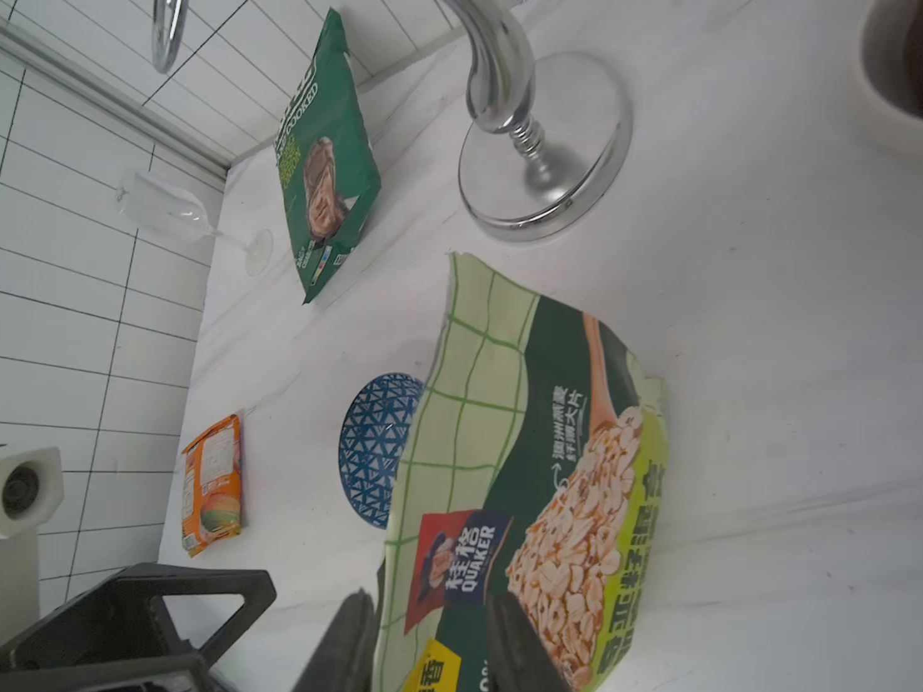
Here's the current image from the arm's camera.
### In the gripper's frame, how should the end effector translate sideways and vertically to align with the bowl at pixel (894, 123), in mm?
Go 214 millimeters to the right and 99 millimeters up.

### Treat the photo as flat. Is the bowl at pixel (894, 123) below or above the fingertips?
In the photo, the bowl at pixel (894, 123) is above the fingertips.

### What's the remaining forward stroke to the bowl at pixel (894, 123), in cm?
Roughly 16.2 centimeters.

